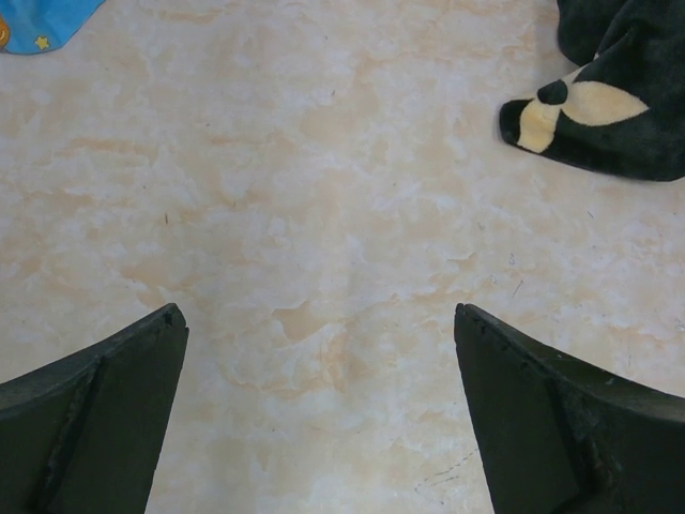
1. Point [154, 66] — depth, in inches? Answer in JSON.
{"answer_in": 15.8}
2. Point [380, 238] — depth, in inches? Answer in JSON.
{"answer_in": 15.3}
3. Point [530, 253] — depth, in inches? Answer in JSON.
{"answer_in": 15.9}
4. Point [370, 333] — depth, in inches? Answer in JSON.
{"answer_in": 14.4}
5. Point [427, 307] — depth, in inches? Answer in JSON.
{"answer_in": 14.9}
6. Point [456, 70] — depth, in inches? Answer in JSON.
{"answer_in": 17.6}
